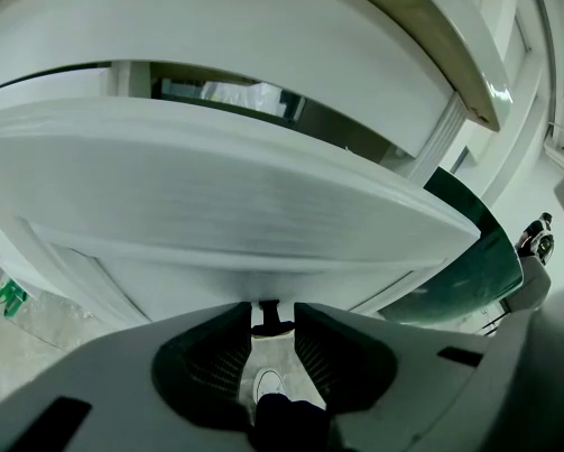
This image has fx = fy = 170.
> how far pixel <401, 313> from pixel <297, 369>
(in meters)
0.623
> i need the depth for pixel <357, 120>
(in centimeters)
12.3
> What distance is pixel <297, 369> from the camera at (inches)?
19.1
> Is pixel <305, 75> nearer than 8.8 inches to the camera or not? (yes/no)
Yes
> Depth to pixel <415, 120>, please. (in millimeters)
128
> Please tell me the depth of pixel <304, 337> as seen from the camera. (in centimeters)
9.3
